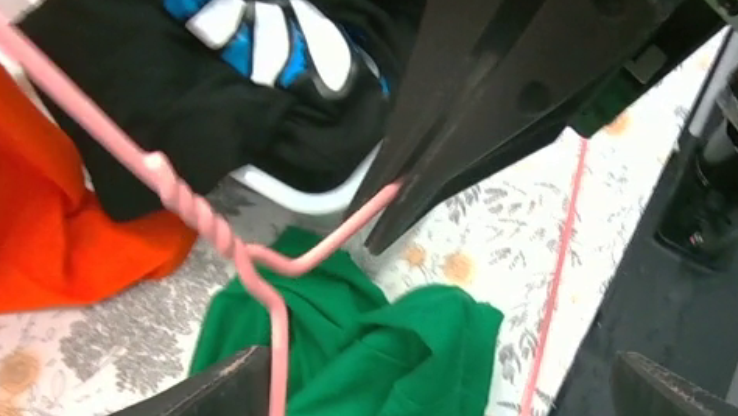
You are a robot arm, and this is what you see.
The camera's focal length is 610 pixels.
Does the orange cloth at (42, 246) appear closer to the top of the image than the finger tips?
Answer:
yes
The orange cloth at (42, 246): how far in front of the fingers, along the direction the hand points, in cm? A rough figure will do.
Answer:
22 cm
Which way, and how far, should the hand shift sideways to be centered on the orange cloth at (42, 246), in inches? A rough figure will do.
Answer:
12 in left
